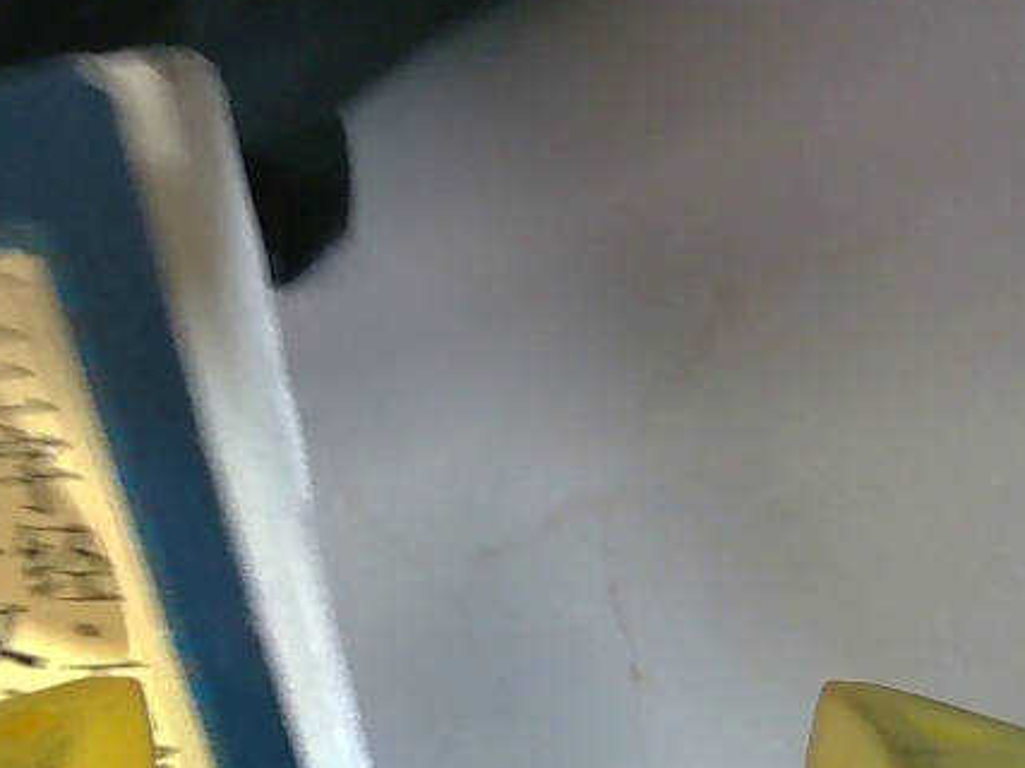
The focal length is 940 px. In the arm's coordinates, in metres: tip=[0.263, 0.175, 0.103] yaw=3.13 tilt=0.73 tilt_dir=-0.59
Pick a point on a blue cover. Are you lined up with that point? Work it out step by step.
Blue cover: at (10, 159)
Going straight down, the gripper lands at: (789, 544)
Error right in the picture ≈ -0.033 m
Error up in the picture ≈ 0.055 m
Picture right, in the arm's axes = (cos(yaw), sin(yaw)) = (cos(3.13), sin(3.13)) = (-1.000, 0.012)
Picture up, in the arm's axes = (-sin(yaw), cos(yaw)) = (-0.012, -1.000)
Move = error right × picture right + error up × picture up = -0.033 × (-1.000, 0.012) + 0.055 × (-0.012, -1.000) = (0.032, -0.055) m
New position = tip + move = (0.263, 0.175) + (0.032, -0.055) = (0.295, 0.120) m
Distance to move = √(0.032² + (-0.055)²) = 0.064 m
Lined up (within 0.02 m)? 0.064 ≥ 0.02, so no
